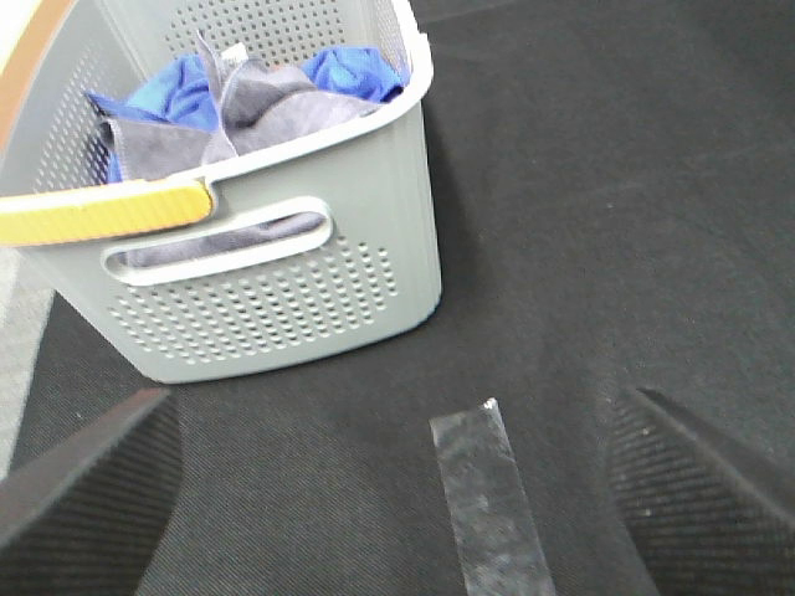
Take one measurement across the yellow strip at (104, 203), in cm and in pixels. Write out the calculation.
Physical span: about 2.5 cm
Endpoints: (102, 186), (108, 237)
Span in the image = sqrt((108 - 102)^2 + (237 - 186)^2) = 51 px
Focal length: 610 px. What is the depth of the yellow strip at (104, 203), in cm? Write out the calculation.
Distance = focal length * physical span / span in the image = 610 * 2.5 / 51 = 29.9 cm
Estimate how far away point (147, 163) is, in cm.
46.0
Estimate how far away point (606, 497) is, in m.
0.346
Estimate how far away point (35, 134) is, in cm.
41.2
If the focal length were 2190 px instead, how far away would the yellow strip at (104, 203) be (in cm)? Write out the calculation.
Distance = focal length * physical span / span in the image = 2190 * 2.5 / 51 = 107.4 cm
